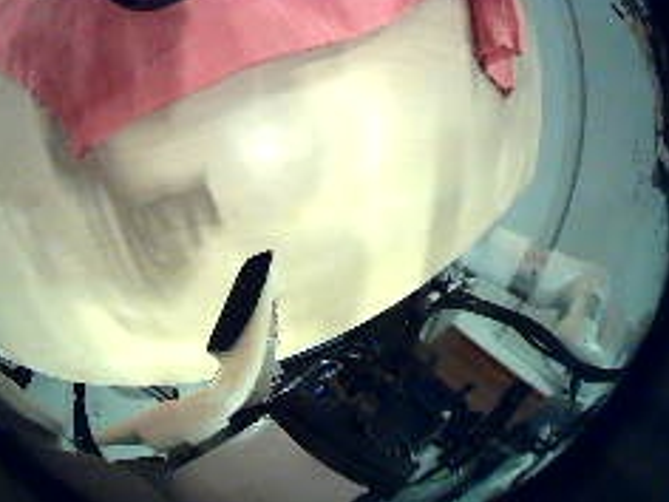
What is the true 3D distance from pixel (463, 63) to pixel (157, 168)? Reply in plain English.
Best guess: 236 millimetres.
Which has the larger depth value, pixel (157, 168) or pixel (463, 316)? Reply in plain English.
Pixel (463, 316) is further.
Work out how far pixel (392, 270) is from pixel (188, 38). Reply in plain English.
Straight line: 216 millimetres.
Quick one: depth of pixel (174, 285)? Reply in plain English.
103 millimetres from the camera.
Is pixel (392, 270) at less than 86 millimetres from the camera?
no
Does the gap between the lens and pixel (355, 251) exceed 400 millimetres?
no
